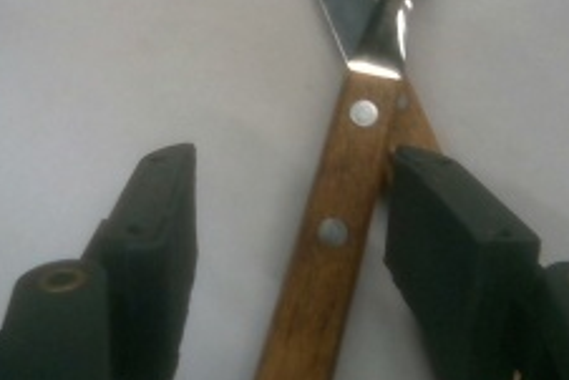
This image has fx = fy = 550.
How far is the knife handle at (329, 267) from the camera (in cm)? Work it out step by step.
Physical size ~ 1.3 cm
Edges: (292, 258), (356, 274)
Apparent size = sqrt((356 - 292)**2 + (274 - 258)**2) = 66 px
Distance = focal length * physical size / apparent size = 550 * 1.3 / 66 = 10.8 cm
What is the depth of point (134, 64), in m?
0.16
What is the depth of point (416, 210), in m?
0.09
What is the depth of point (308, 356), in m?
0.11
